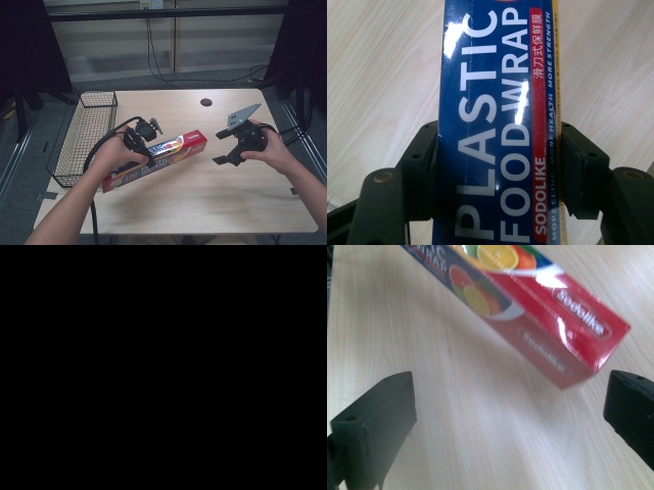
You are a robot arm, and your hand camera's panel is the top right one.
I want to know how far the point at (633,75) is from the plastic food wrap box @ (497,127). I need it in cm. Just the number. 21.1
Need depth of the plastic food wrap box @ (497,127) from the camera. I need it in cm. Just the number. 8.3
What's the distance to the point at (398,61) from the camera position? I need it in cm. Just the number. 20.9
Which is more close to camera, the point at (558,179) or the point at (600,234)? point at (558,179)
From the camera, how far is the point at (651,27)? I need it in cm. Just the number. 23.3
